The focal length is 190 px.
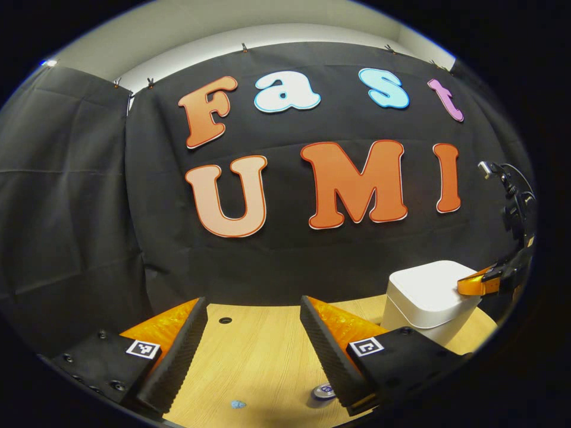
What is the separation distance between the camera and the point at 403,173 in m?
0.537

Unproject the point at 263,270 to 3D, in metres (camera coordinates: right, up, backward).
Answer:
(-0.074, -0.226, -0.638)

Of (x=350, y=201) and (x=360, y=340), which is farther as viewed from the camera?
(x=350, y=201)

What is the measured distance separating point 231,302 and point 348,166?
0.710 m

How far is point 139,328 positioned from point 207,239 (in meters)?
0.604

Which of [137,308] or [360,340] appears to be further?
[137,308]

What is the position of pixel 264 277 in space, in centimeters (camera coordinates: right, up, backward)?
(-6.9, -25.9, -64.2)

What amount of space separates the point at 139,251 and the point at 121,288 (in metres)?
0.203

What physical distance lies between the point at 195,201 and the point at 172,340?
0.643 m

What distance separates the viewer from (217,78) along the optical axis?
22.64 inches

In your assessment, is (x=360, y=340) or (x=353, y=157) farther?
(x=353, y=157)

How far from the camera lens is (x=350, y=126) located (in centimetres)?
55.3

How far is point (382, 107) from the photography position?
1.672ft

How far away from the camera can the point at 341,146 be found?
0.561 metres

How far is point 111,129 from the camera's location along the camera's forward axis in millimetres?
497

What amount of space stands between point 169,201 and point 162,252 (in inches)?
9.29

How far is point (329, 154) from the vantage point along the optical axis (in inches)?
22.17

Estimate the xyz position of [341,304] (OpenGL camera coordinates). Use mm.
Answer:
(227, -382, -627)

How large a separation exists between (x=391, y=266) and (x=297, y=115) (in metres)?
0.684

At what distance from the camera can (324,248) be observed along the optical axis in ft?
2.005

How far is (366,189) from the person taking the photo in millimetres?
563
